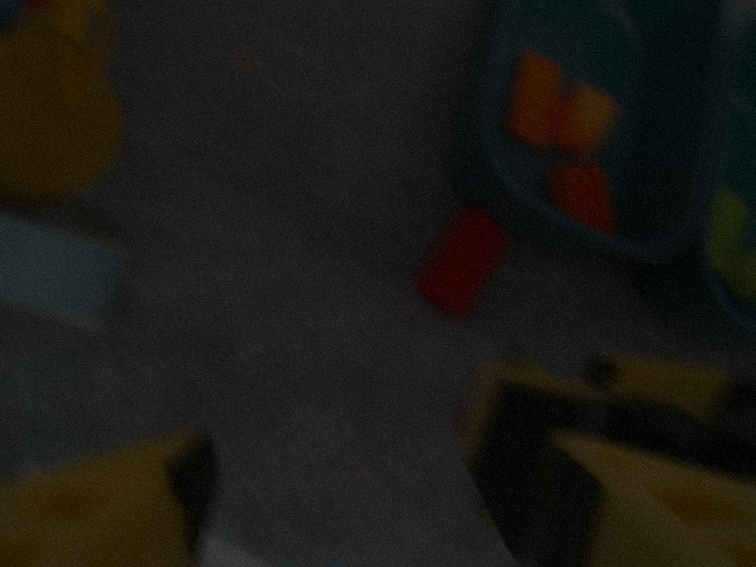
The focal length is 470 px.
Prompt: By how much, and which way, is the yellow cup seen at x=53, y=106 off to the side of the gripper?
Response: left: 126 millimetres

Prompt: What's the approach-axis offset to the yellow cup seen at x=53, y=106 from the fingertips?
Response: 119 millimetres

